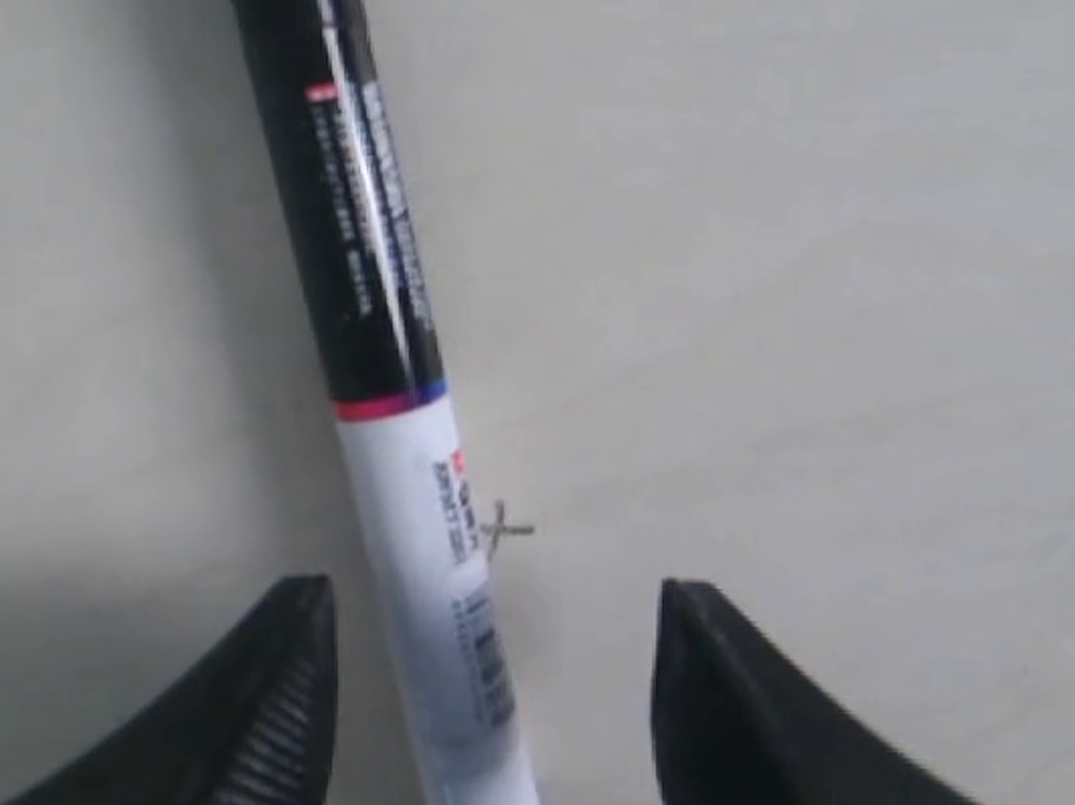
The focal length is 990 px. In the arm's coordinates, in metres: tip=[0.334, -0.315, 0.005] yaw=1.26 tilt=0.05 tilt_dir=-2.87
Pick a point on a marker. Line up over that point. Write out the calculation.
Marker: at (298, 3)
Spot straight below the gripper: (509, 599)
Offset right in the picture ≈ -0.024 m
Offset up in the picture ≈ 0.073 m
Picture right, in the arm's axes = (cos(yaw), sin(yaw)) = (cos(1.26), sin(1.26)) = (0.306, 0.952)
Picture up, in the arm's axes = (-sin(yaw), cos(yaw)) = (-0.952, 0.306)
Move = offset right × picture right + offset up × picture up = -0.024 × (0.306, 0.952) + 0.073 × (-0.952, 0.306) = (-0.077, -0.001) m
Goal = tip + move = (0.334, -0.315) + (-0.077, -0.001) = (0.257, -0.316) m
Length of the move = √((-0.077)² + (-0.001)²) = 0.077 m
Lined up before the move (within 0.02 m)? 0.077 ≥ 0.02, so no
